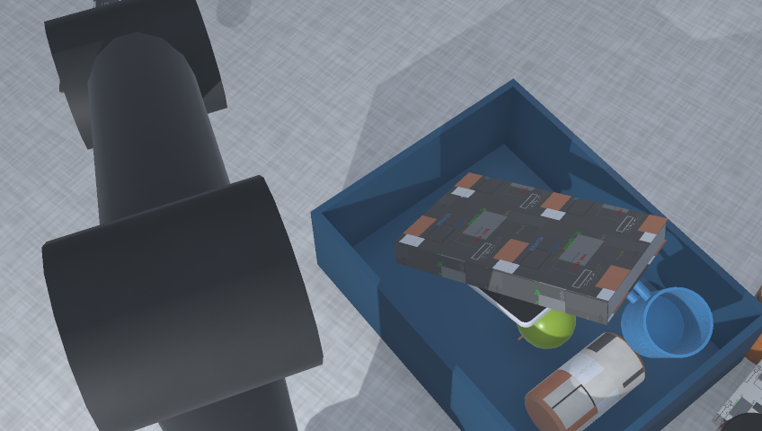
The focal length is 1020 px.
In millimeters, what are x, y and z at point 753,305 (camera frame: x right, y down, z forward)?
(386, 94, 1058)

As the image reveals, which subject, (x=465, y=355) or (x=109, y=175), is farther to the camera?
(x=465, y=355)

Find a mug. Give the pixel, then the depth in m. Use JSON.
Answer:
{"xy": [666, 322], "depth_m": 1.091}

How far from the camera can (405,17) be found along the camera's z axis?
1.431 m

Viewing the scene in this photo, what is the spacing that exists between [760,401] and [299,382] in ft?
1.649

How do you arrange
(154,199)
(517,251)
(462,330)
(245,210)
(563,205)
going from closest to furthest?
(245,210), (154,199), (517,251), (563,205), (462,330)

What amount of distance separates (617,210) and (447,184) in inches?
10.24

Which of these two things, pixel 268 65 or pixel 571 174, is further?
pixel 268 65

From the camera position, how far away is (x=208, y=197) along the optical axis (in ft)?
1.514

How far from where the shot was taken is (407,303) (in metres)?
1.194

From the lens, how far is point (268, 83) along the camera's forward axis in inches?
54.02

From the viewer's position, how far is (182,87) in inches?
24.69

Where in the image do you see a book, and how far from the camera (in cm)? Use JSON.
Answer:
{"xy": [535, 245], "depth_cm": 104.2}

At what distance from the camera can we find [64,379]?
1153mm

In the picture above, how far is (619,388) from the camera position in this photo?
42.57 inches

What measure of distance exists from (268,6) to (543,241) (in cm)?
60.7

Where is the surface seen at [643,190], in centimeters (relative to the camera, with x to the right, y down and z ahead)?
(32.8, -3.1, 127.6)

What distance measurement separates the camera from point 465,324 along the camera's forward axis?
3.870 feet

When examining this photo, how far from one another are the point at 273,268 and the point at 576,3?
3.617 feet
